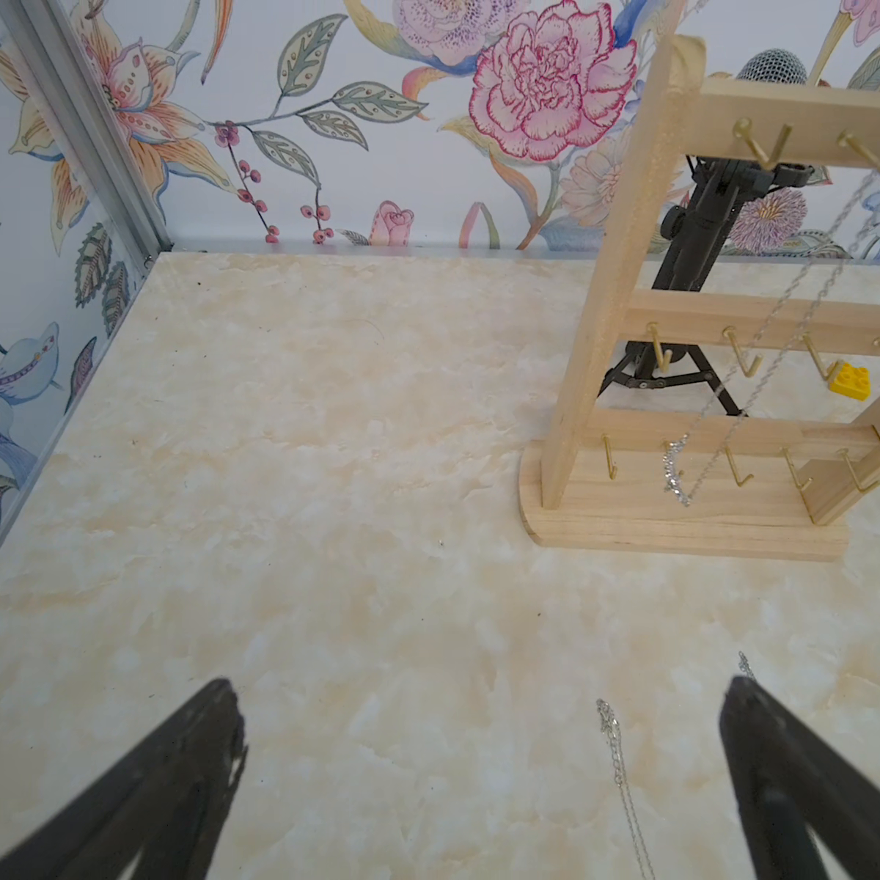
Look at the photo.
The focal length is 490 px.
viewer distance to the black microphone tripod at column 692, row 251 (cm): 34.5
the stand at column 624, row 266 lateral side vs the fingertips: right
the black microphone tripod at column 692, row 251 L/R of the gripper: right
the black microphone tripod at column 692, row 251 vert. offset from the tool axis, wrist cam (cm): up: 3.5
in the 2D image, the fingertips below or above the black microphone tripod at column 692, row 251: below
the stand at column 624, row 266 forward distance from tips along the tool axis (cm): 16.7
